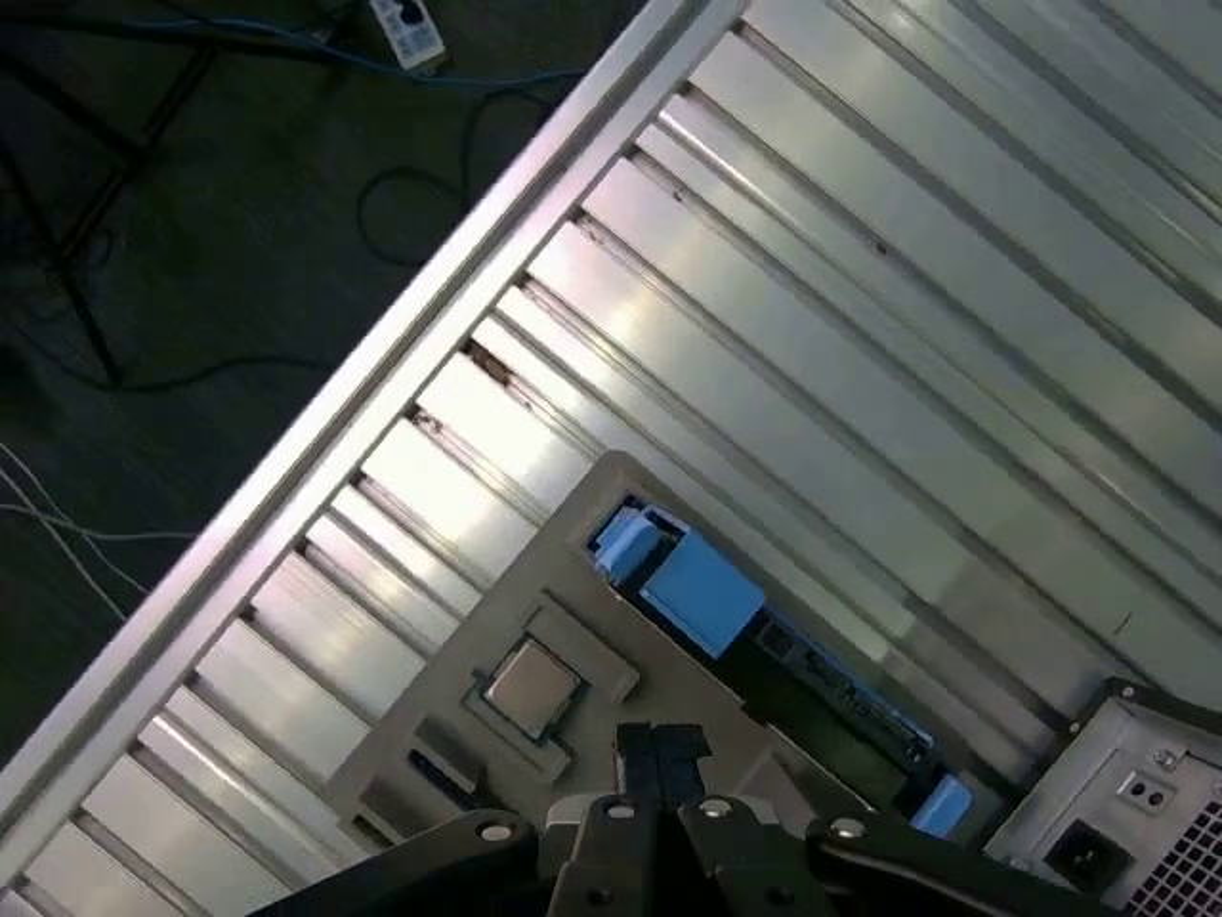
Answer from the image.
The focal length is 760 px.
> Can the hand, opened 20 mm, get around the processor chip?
No.
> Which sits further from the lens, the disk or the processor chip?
processor chip
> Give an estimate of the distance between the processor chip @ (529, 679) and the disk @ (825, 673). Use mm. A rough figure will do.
167
